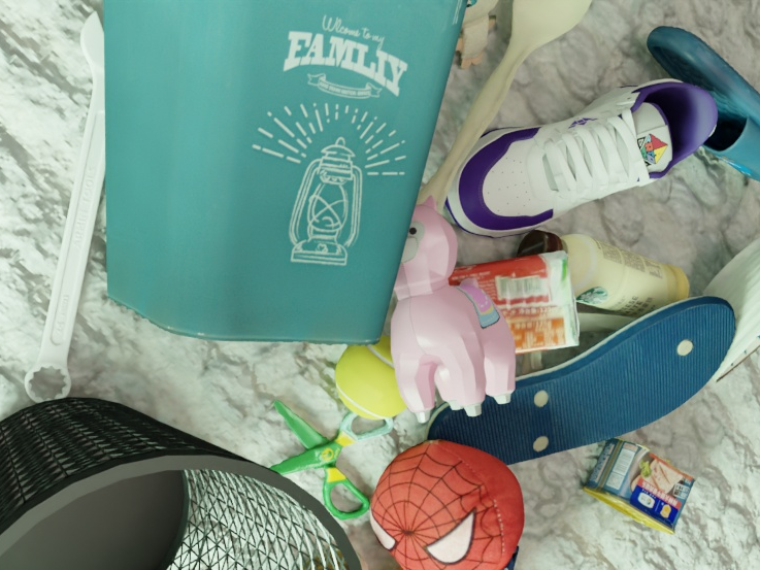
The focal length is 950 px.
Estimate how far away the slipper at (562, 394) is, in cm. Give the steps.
Edges: (431, 439), (730, 304)
Actual size across the view ≈ 28.5 cm
Size in pixels = √((730 - 431)² + (439 - 304)²) = 328 px
Distance from the camera = focal length · actual size / size in pixels = 950 · 28.5 / 328 = 82.5 cm
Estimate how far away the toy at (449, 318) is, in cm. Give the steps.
Edges: (431, 197), (455, 409)
Actual size across the view ≈ 15.5 cm
Size in pixels = √((455 - 431)² + (409 - 197)²) = 213 px
Distance from the camera = focal length · actual size / size in pixels = 950 · 15.5 / 213 = 69.1 cm
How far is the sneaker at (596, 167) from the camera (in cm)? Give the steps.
Edges: (444, 203), (717, 112)
Actual size across the view ≈ 23.3 cm
Size in pixels = √((717 - 444)² + (203 - 112)²) = 288 px
Distance from the camera = focal length · actual size / size in pixels = 950 · 23.3 / 288 = 76.9 cm
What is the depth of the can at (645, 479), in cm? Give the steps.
Edges: (597, 458), (684, 504)
Actual size across the view ≈ 9.3 cm
Size in pixels = √((684 - 597)² + (504 - 458)²) = 98 px
Distance from the camera = focal length · actual size / size in pixels = 950 · 9.3 / 98 = 90.2 cm
